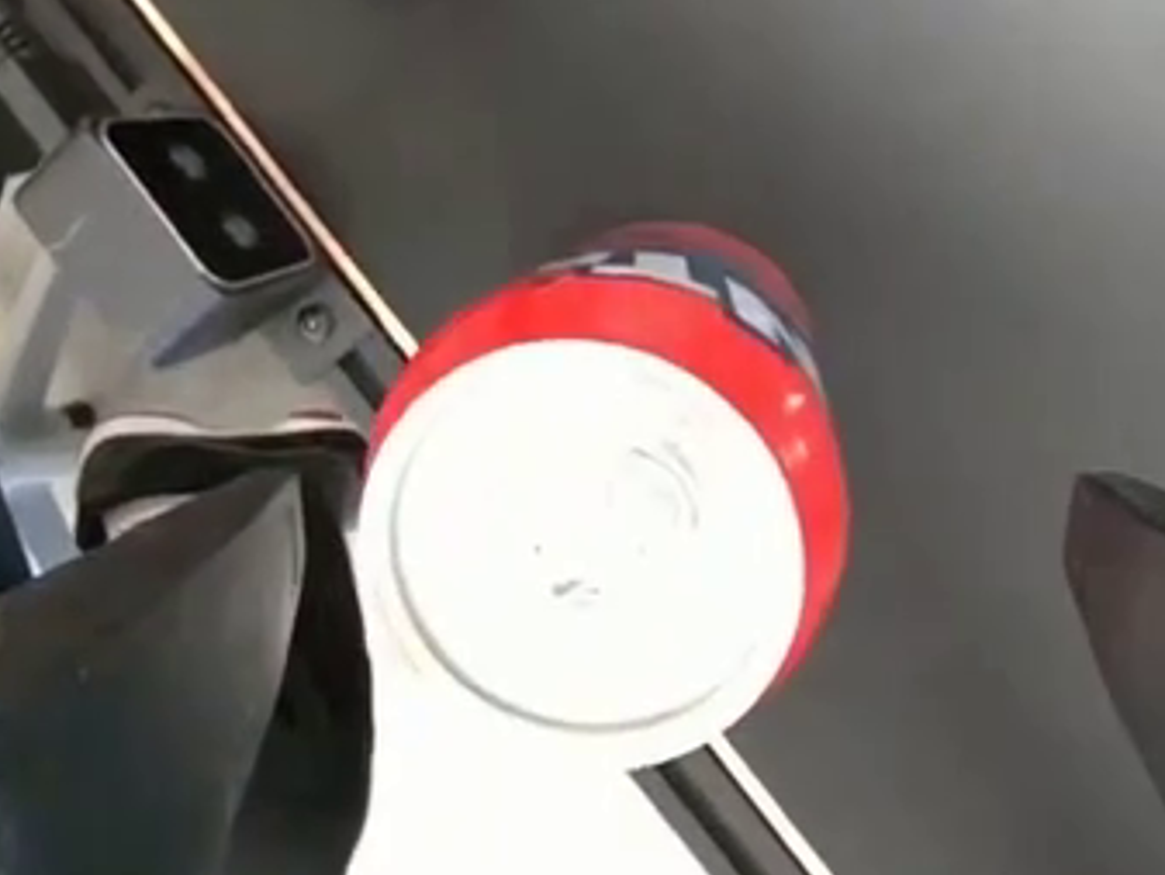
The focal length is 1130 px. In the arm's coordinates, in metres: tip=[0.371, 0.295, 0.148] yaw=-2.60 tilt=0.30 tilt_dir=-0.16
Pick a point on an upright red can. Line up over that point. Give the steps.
Upright red can: pixel (617, 517)
Where the gripper would land: (711, 473)
Gap right in the picture: about -0.010 m
Gap up in the picture: about -0.005 m
Picture right, in the arm's axes = (cos(yaw), sin(yaw)) = (cos(-2.60), sin(-2.60)) = (-0.857, -0.516)
Picture up, in the arm's axes = (-sin(yaw), cos(yaw)) = (0.516, -0.857)
Move = gap right * picture right + gap up * picture up = -0.010 * (-0.857, -0.516) + (-0.005) * (0.516, -0.857) = (0.006, 0.009) m
Target = tip + move = (0.371, 0.295) + (0.006, 0.009) = (0.377, 0.304) m
Distance to move = sqrt(0.006^2 + 0.009^2) = 0.011 m
Lined up to begin with (within 0.02 m)? 0.011 < 0.02, so yes
